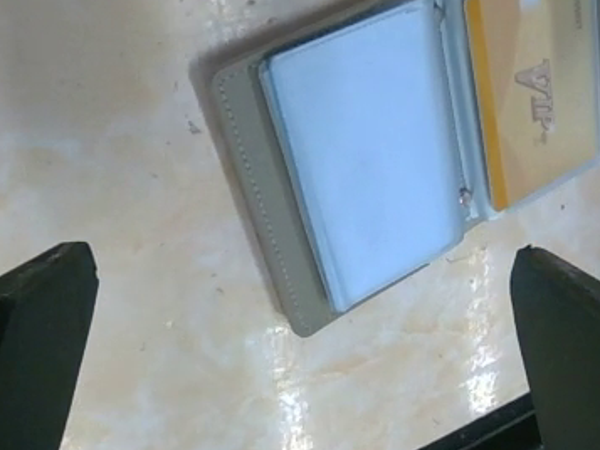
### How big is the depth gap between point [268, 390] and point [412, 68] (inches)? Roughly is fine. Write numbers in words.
two inches

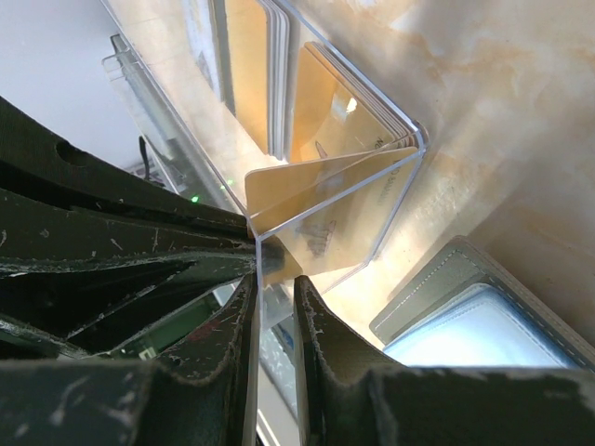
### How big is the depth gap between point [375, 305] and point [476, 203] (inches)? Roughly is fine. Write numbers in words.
four inches

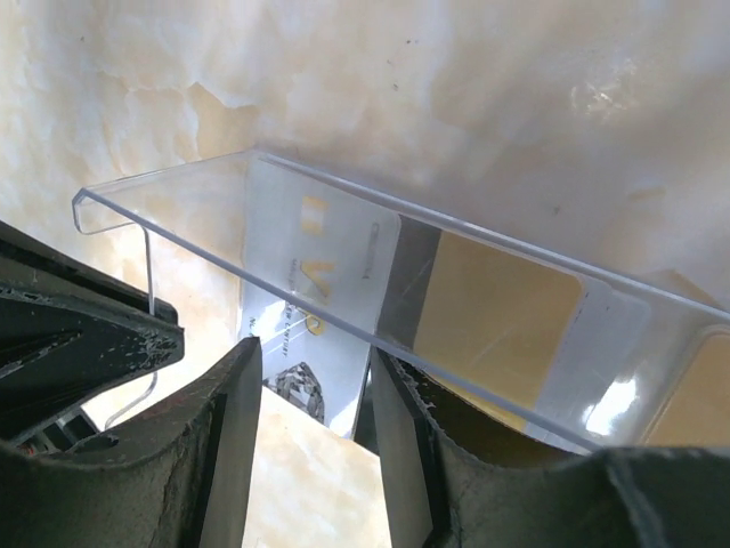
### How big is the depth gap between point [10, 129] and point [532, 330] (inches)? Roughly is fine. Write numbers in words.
four inches

